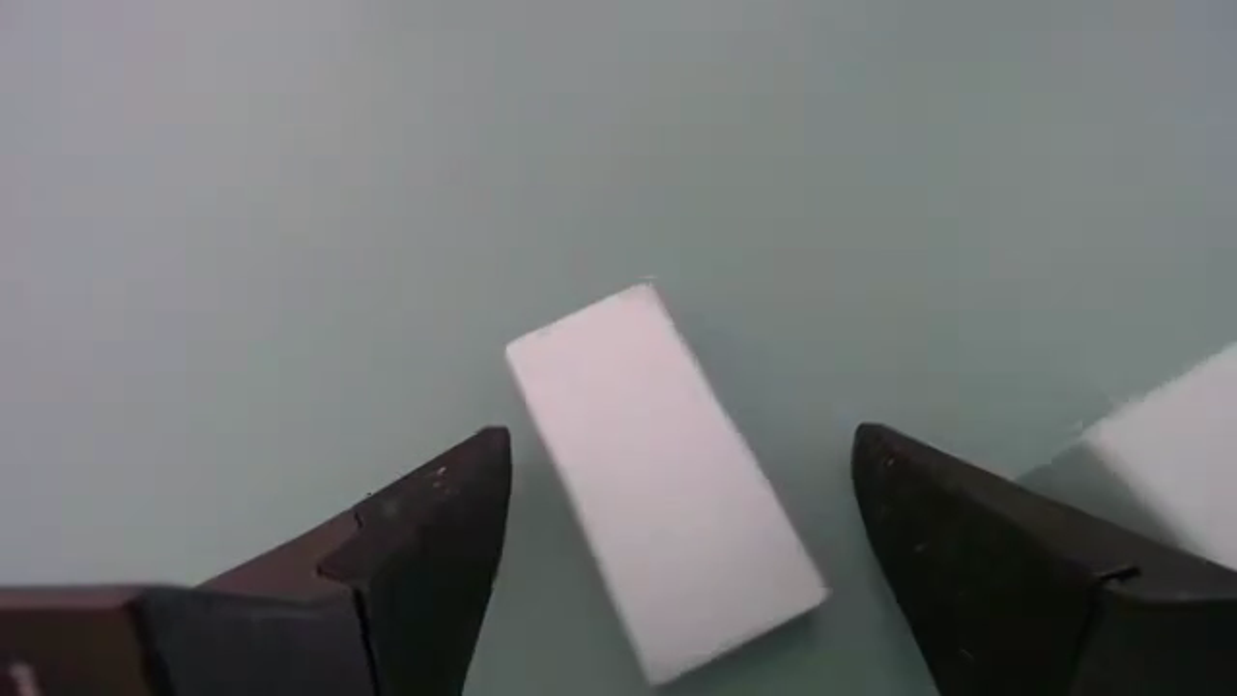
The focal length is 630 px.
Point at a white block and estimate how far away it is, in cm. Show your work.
Location: (658, 474)
Edges: (576, 311), (742, 643)
Size in pixels = sqrt((742 - 576)**2 + (643 - 311)**2) = 371 px
Physical size ~ 5.7 cm
Distance = focal length * physical size / size in pixels = 630 * 5.7 / 371 = 9.7 cm
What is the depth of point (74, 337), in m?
0.136
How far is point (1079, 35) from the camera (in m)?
0.144
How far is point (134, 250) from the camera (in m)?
0.146
